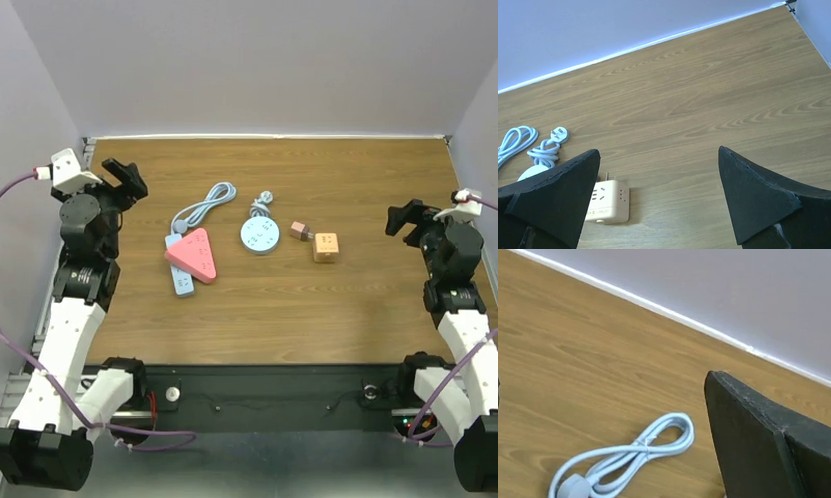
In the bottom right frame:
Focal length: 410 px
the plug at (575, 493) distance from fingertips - 31.0 cm.
